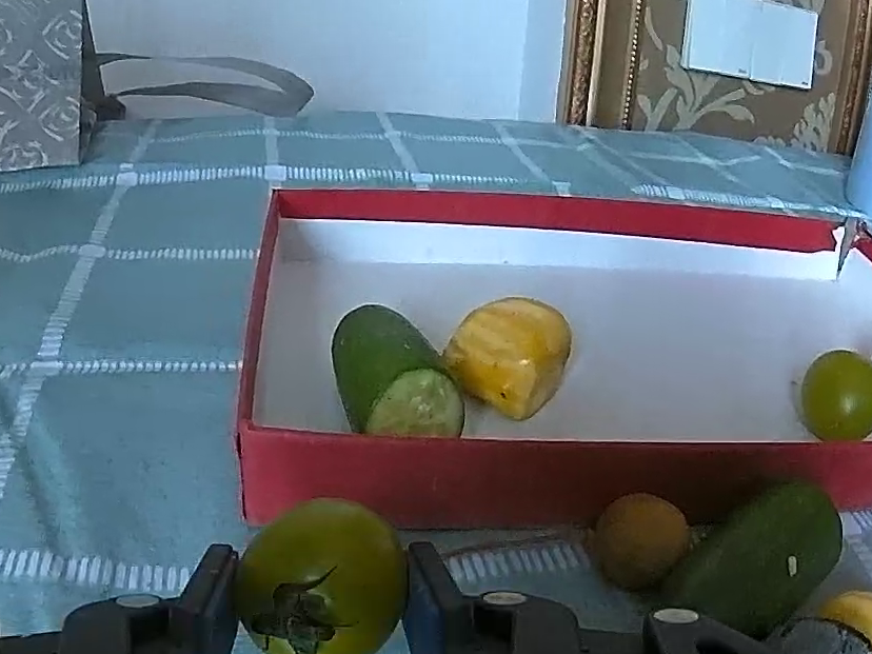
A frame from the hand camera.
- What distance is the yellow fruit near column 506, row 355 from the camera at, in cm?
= 25.8
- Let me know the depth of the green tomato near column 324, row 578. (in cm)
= 13.0
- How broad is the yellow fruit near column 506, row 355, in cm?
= 4.0
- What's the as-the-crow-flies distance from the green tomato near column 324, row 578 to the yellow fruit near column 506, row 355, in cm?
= 14.8
